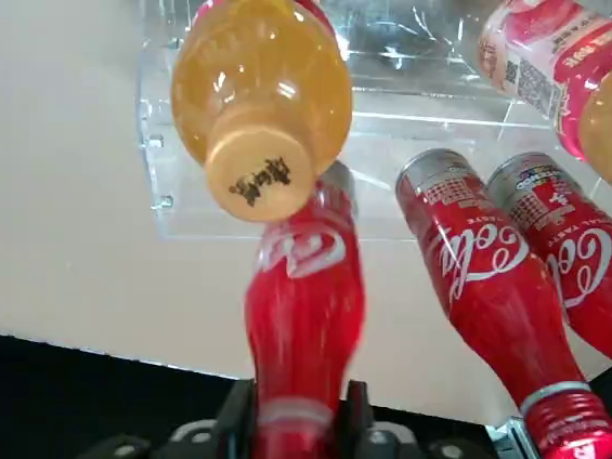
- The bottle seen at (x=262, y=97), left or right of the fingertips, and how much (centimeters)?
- left 0.8 centimeters
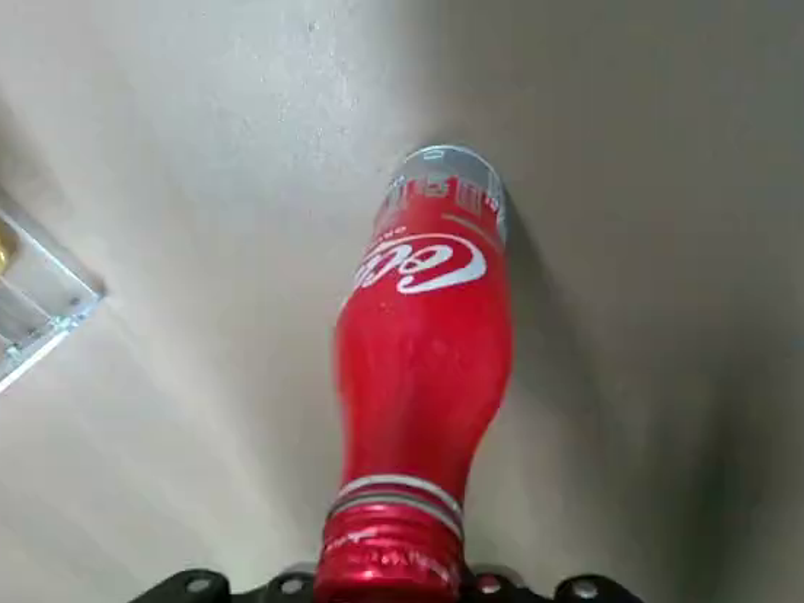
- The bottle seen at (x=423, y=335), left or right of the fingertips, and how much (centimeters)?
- right 0.3 centimeters
